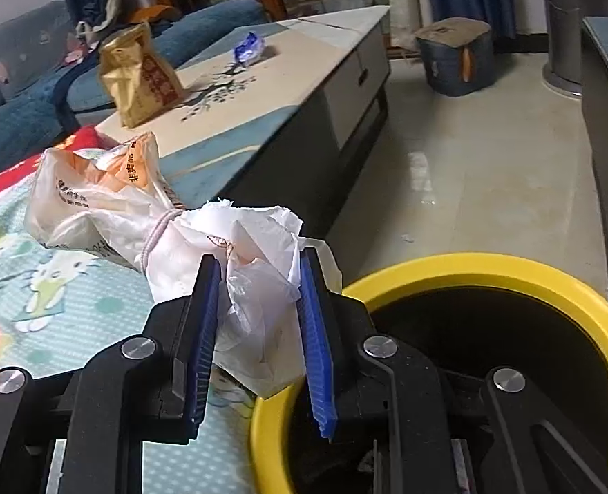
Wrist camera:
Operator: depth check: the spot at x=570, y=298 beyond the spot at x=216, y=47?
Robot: No
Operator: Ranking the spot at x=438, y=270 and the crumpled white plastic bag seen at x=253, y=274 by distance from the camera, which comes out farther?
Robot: spot at x=438, y=270
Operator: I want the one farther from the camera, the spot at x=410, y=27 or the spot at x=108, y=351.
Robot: spot at x=410, y=27
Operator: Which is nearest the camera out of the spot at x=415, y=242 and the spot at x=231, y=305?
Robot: spot at x=231, y=305
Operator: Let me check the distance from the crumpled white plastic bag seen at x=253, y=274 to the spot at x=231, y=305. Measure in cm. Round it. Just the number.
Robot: 1
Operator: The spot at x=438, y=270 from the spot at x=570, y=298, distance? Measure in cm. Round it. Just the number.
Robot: 11
